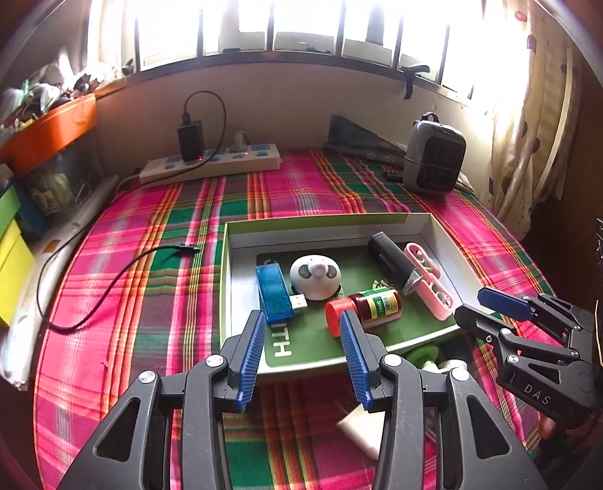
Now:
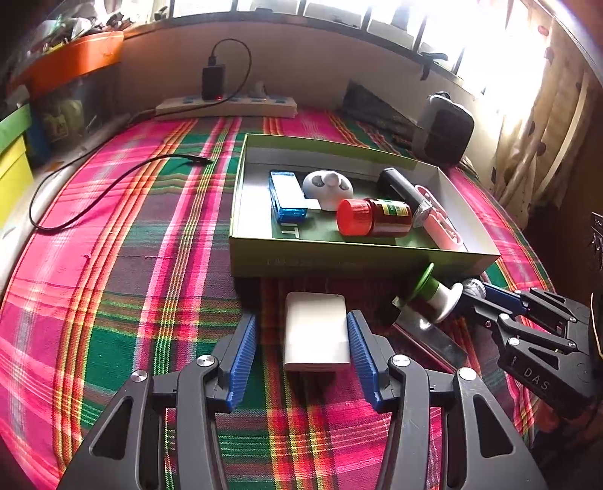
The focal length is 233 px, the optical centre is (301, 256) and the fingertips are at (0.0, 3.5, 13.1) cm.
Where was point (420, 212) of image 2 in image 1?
[410, 284]
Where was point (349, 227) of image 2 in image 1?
[337, 330]
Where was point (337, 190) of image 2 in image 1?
[324, 281]
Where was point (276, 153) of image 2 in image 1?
[260, 236]
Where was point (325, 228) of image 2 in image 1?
[315, 325]
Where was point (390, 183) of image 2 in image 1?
[379, 252]
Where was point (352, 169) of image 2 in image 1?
[341, 236]
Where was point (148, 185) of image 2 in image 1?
[143, 283]
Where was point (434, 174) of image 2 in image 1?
[426, 221]
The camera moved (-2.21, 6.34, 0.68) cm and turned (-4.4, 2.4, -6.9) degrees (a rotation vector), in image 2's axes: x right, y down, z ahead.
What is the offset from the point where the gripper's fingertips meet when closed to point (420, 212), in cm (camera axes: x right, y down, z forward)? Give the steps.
Same point in image 1: (410, 284)
Lens distortion: too large to triangulate
Depth ≈ 19.6 cm
Right of the camera ≈ 11.2 cm
Down from the camera ≈ -4.1 cm
From the fingertips = (right, down, depth) - fingertips = (11.2, -4.1, 19.6) - (0.0, 3.5, 13.1) = (11.2, -7.6, 6.5) cm
Would the fingertips close on that exact spot? no
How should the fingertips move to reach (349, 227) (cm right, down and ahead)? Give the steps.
Same point in image 1: (337, 330)
Lens distortion: small
Without the rotation = (337, 330) rotated by (4.4, -2.4, 6.9) degrees = (319, 314)
Disparity in y = 314 - 227 = 87 px
Pixels from centre = 314 - 256 = 58 px
Depth = (focal length * move down - pixels from centre * move ahead) / disparity = (233 * 6.34 - 58 * 0.68) / 87 = (1477.22 - 39.44) / 87 = 1437.78 / 87 = 16.5 cm
Right of the camera = (x - centre x) * depth / focal length = (349 - 301) * 16.5 / 233 = 3.4 cm
Down from the camera = (y - centre y) * depth / focal length = (227 - 256) * 16.5 / 233 = -2.1 cm
From the fingertips = (right, down, depth) - fingertips = (3.4, -2.1, 16.5) - (0.0, 3.5, 13.1) = (3.4, -5.6, 3.4) cm
Would the fingertips close on that exact spot? no
